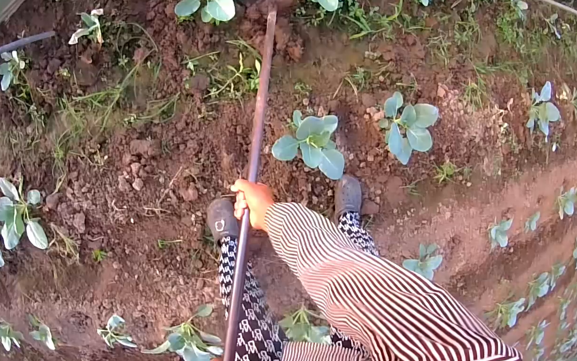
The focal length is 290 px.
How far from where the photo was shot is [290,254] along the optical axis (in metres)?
0.451

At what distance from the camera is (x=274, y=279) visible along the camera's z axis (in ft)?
3.592

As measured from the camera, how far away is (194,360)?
95.2 centimetres

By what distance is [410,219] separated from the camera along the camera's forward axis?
116.4 cm

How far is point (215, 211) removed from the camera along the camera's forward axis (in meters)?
1.022

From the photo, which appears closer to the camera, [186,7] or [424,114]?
[186,7]

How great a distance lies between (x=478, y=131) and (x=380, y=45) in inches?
22.35

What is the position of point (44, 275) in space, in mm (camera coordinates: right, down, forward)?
(-1117, 455, 938)

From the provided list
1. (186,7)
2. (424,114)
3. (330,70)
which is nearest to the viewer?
(186,7)

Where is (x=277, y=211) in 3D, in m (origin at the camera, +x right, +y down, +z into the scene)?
(-0.020, 0.054, 0.504)

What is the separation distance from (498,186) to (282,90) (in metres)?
1.169

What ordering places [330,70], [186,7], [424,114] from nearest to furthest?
[186,7] → [424,114] → [330,70]

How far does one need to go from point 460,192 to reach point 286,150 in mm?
890

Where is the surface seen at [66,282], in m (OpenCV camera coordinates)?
(-0.988, 0.473, 0.963)

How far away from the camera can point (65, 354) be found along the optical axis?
1003mm

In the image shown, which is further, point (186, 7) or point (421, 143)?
point (421, 143)

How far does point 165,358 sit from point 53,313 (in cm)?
59.2

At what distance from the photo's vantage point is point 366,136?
1.036 metres

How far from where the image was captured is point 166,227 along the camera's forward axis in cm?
103.1

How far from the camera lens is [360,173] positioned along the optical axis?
1.075 metres

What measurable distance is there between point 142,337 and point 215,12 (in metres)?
1.314

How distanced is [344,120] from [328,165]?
0.210 m
